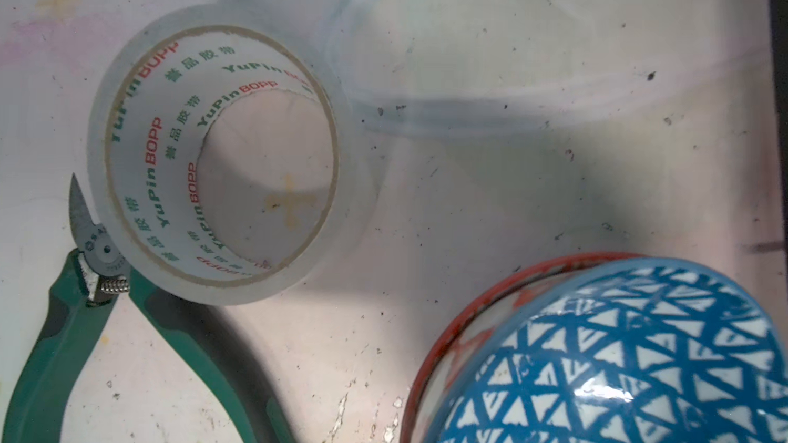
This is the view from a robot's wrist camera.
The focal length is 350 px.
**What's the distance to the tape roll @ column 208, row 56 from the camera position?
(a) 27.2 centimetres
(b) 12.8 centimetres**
(b)

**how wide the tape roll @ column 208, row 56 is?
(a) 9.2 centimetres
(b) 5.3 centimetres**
(a)

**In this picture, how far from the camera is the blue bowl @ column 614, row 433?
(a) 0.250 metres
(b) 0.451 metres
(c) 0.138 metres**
(c)

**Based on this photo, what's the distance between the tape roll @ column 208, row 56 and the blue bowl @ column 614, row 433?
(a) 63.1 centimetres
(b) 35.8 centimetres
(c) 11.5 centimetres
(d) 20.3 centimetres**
(d)

